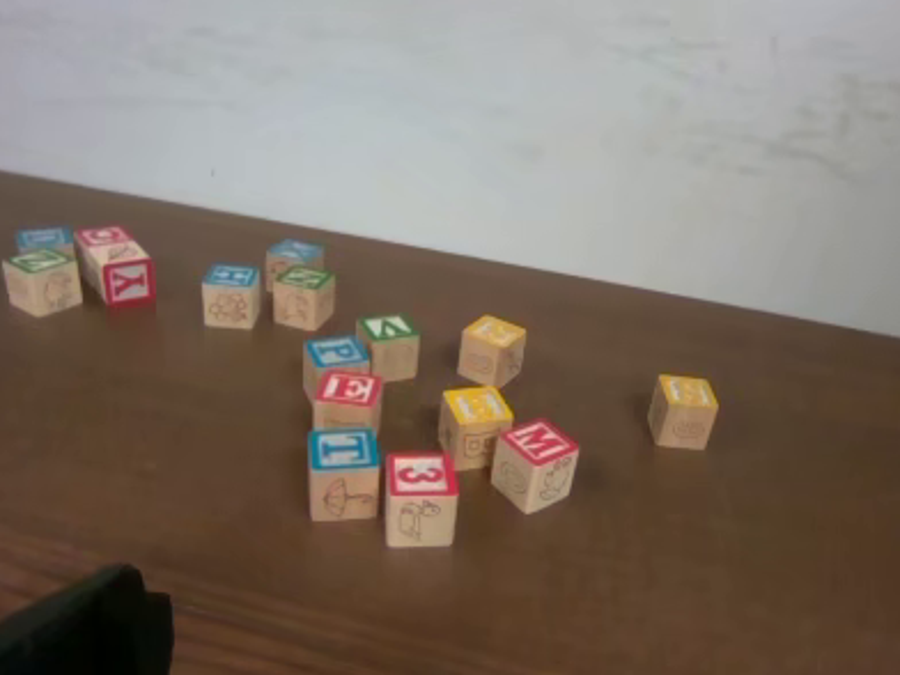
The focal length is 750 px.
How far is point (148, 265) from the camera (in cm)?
48.7
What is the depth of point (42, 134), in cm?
64.1
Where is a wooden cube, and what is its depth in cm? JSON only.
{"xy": [685, 400], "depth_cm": 42.4}
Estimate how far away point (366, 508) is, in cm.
34.4
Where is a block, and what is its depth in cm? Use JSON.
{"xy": [419, 469], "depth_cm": 33.8}
